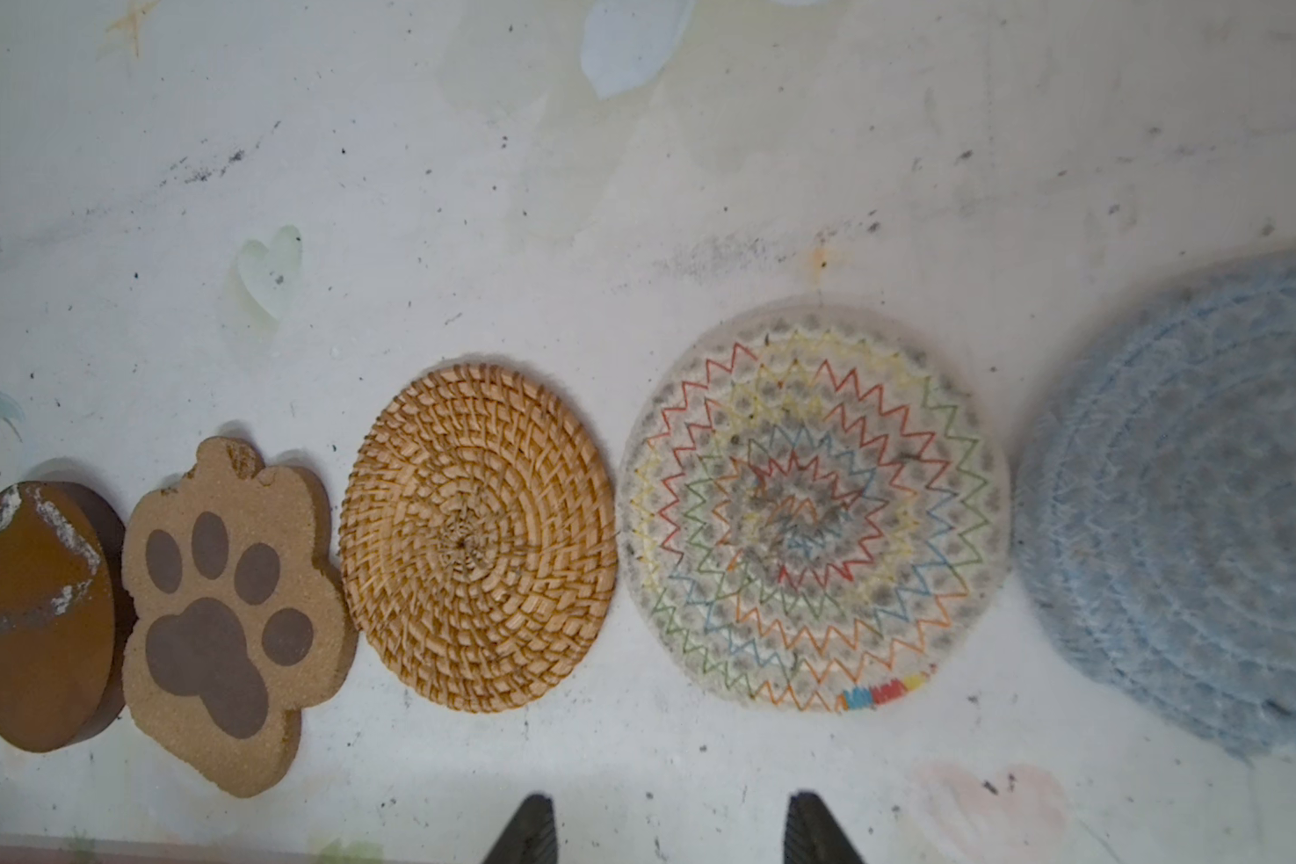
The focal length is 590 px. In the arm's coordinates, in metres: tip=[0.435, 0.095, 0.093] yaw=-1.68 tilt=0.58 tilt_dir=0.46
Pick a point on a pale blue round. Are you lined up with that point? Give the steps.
Pale blue round: pixel (1277, 517)
Going straight down, the gripper lands at: (752, 682)
Offset right in the picture: about 0.117 m
Offset up in the picture: about 0.045 m
Picture right, in the arm's axes = (cos(yaw), sin(yaw)) = (cos(-1.68), sin(-1.68)) = (-0.109, -0.994)
Picture up, in the arm's axes = (-sin(yaw), cos(yaw)) = (0.994, -0.109)
Move = offset right * picture right + offset up * picture up = 0.117 * (-0.109, -0.994) + 0.045 * (0.994, -0.109) = (0.032, -0.121) m
Goal = tip + move = (0.435, 0.095) + (0.032, -0.121) = (0.467, -0.026) m
Distance to move = sqrt(0.032^2 + (-0.121)^2) = 0.125 m
Lined up (within 0.02 m)? 0.125 >= 0.02, so no
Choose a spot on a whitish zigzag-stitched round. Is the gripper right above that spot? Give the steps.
Whitish zigzag-stitched round: pixel (815, 517)
Going straight down, the gripper lands at: (752, 682)
Offset right in the picture: about 0.017 m
Offset up in the picture: about 0.043 m
Picture right, in the arm's axes = (cos(yaw), sin(yaw)) = (cos(-1.68), sin(-1.68)) = (-0.109, -0.994)
Picture up, in the arm's axes = (-sin(yaw), cos(yaw)) = (0.994, -0.109)
Move = offset right * picture right + offset up * picture up = 0.017 * (-0.109, -0.994) + 0.043 * (0.994, -0.109) = (0.041, -0.022) m
Goal = tip + move = (0.435, 0.095) + (0.041, -0.022) = (0.476, 0.073) m
Distance to move = sqrt(0.041^2 + (-0.022)^2) = 0.047 m
Lined up (within 0.02 m)? 0.047 >= 0.02, so no
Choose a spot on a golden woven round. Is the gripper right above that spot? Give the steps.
Golden woven round: pixel (478, 539)
Going straight down, the gripper lands at: (752, 682)
Offset right in the picture: about -0.090 m
Offset up in the picture: about 0.035 m
Picture right, in the arm's axes = (cos(yaw), sin(yaw)) = (cos(-1.68), sin(-1.68)) = (-0.109, -0.994)
Picture up, in the arm's axes = (-sin(yaw), cos(yaw)) = (0.994, -0.109)
Move = offset right * picture right + offset up * picture up = -0.090 * (-0.109, -0.994) + 0.035 * (0.994, -0.109) = (0.045, 0.086) m
Goal = tip + move = (0.435, 0.095) + (0.045, 0.086) = (0.480, 0.181) m
Distance to move = sqrt(0.045^2 + 0.086^2) = 0.097 m
Lined up (within 0.02 m)? 0.097 >= 0.02, so no
